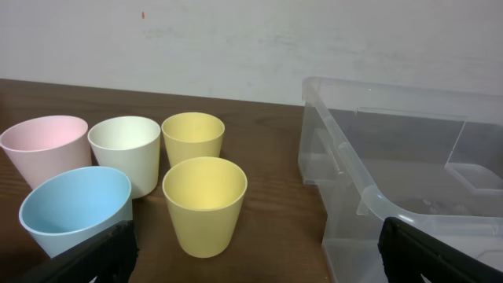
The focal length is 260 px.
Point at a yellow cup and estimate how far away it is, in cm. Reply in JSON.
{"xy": [205, 183], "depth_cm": 27.3}
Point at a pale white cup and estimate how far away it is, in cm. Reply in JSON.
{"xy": [124, 137], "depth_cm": 32.5}
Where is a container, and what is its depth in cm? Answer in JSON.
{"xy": [401, 152], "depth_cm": 44.5}
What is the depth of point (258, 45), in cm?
54.1
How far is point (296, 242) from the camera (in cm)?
29.0
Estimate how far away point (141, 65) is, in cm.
56.0
